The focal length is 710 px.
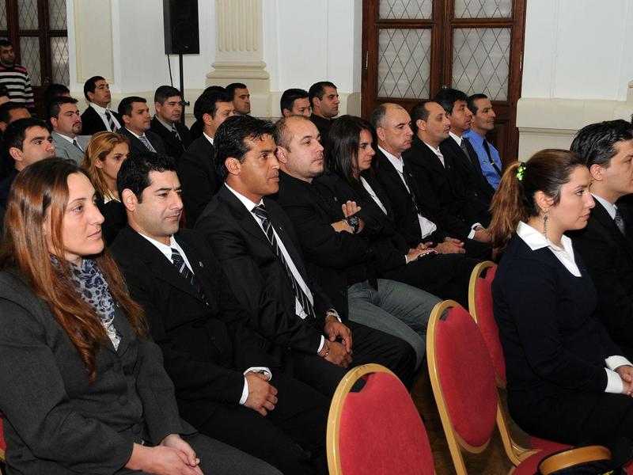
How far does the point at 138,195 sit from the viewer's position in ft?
7.89

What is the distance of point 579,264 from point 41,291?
5.58ft

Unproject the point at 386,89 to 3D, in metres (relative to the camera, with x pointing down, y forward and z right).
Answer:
(-1.54, 7.43, 0.73)

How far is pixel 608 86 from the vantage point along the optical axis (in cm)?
621

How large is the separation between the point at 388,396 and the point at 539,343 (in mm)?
728

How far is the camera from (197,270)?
2.44 metres

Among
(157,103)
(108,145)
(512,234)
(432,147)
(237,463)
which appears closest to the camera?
(237,463)

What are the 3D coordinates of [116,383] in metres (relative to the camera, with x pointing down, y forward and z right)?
(0.38, 1.87, -0.52)

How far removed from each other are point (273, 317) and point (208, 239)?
1.26ft

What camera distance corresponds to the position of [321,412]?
234cm

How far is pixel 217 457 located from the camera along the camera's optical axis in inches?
78.2

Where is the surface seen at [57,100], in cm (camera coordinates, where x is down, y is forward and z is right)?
(-100, 520, -189)

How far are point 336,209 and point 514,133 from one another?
161 inches

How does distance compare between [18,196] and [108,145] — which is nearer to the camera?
[18,196]

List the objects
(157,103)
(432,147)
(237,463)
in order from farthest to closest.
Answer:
(157,103) → (432,147) → (237,463)

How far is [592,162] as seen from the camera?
2.83 m

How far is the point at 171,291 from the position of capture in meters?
2.33

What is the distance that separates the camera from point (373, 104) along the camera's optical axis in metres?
7.45

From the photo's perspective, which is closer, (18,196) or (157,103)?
(18,196)

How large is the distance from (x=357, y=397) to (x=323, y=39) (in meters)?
6.16

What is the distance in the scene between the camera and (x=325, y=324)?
2887 mm

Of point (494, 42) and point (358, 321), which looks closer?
point (358, 321)

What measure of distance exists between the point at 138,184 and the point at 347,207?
1267mm
